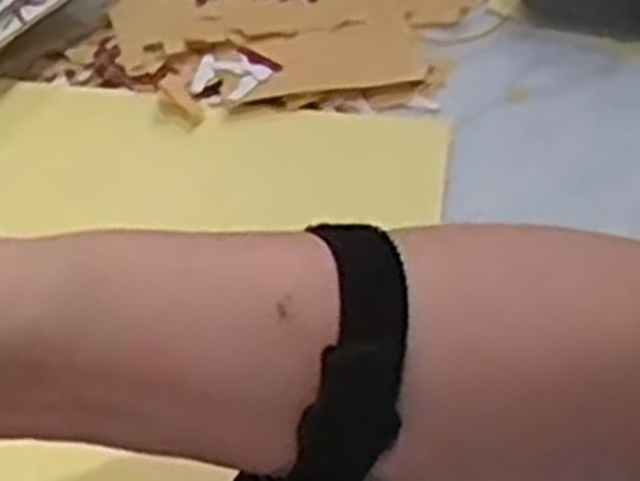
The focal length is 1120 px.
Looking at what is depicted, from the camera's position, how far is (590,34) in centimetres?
56.2

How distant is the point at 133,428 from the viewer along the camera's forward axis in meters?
0.295

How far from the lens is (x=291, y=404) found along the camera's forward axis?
0.969ft

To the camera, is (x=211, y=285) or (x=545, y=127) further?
(x=545, y=127)

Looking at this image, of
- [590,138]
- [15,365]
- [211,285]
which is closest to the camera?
[15,365]

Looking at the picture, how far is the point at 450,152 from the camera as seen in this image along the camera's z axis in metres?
0.520

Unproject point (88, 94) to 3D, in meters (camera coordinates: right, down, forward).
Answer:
(-0.110, -0.069, 0.533)

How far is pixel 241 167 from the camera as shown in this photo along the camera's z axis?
535mm

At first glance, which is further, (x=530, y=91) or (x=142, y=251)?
(x=530, y=91)

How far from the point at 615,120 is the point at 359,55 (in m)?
0.124

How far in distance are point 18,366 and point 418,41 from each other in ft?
1.108

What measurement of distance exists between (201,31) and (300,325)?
0.944 feet

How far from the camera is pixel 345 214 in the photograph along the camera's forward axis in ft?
1.787

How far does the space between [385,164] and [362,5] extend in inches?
3.80

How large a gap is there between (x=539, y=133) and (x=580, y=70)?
0.171ft

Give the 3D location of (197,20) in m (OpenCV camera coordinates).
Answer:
(-0.061, -0.109, 0.556)

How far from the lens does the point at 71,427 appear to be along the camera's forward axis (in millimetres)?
291

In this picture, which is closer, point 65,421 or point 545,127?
point 65,421

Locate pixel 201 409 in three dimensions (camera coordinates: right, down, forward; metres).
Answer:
(-0.031, 0.044, 0.292)

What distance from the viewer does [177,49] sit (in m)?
0.536

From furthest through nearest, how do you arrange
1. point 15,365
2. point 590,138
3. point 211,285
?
1. point 590,138
2. point 211,285
3. point 15,365

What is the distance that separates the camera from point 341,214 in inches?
21.45
